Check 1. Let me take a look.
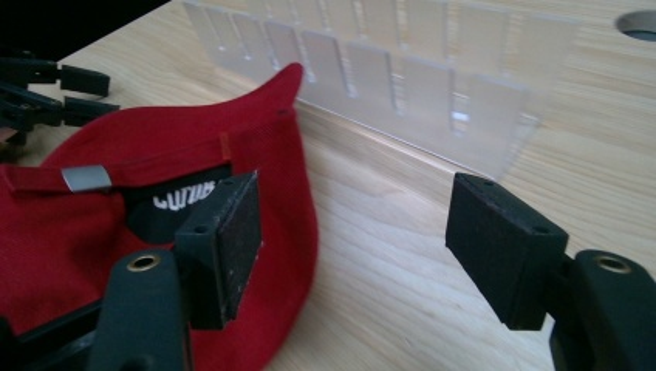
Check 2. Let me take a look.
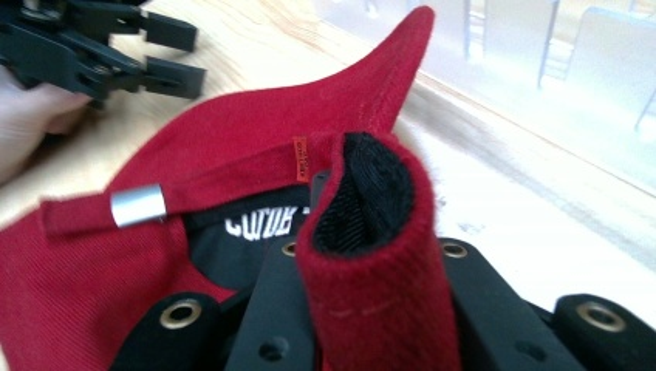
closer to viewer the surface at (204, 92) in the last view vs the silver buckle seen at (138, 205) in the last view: the silver buckle seen at (138, 205) in the last view
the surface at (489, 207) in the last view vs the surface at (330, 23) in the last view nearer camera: the surface at (489, 207) in the last view
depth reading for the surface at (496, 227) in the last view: 14.9 centimetres
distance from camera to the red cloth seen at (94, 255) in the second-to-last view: 18.9 centimetres
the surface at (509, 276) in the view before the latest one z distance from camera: 7.6 centimetres
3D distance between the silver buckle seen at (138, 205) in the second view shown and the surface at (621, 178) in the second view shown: 22.4 centimetres
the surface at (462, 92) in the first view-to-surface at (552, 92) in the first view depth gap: 6.8 centimetres
